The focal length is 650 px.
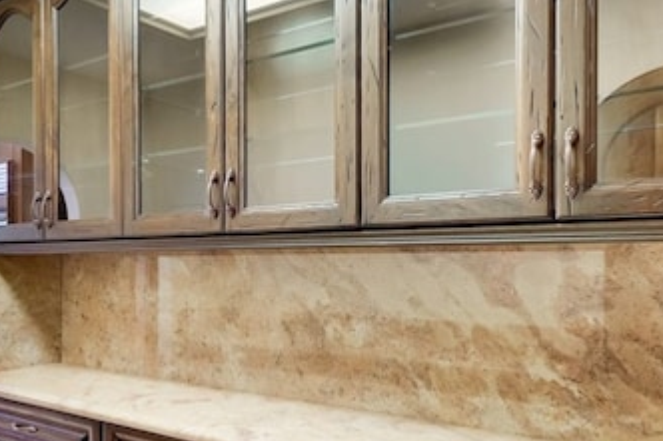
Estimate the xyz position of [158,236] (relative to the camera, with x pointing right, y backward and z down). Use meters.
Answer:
(-0.54, -2.00, 0.05)

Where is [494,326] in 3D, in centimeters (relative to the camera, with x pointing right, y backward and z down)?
(44, -179, 29)

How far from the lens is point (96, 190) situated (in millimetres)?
2214

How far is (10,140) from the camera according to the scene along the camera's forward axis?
8.22 feet

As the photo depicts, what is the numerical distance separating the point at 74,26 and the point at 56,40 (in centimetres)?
10

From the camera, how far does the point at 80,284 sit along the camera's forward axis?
280 centimetres

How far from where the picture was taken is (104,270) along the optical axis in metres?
2.72

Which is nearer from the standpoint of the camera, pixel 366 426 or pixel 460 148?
pixel 460 148

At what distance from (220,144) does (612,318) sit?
1137 mm

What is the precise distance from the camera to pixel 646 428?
1.58m

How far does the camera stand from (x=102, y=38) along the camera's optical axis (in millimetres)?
2223

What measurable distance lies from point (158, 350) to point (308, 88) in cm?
130

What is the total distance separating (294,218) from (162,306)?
1.04 metres

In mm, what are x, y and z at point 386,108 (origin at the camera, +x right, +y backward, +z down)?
(128, -1585, -265)

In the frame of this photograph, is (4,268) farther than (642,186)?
Yes

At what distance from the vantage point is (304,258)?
2.16 metres

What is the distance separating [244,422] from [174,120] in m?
0.95

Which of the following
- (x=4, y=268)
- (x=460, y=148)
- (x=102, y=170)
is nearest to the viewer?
(x=460, y=148)

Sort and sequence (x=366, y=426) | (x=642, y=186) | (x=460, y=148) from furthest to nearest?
(x=366, y=426) → (x=460, y=148) → (x=642, y=186)

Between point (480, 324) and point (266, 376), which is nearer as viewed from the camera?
point (480, 324)

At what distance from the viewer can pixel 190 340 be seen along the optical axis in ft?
7.96

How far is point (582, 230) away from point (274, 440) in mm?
912

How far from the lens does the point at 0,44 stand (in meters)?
2.56
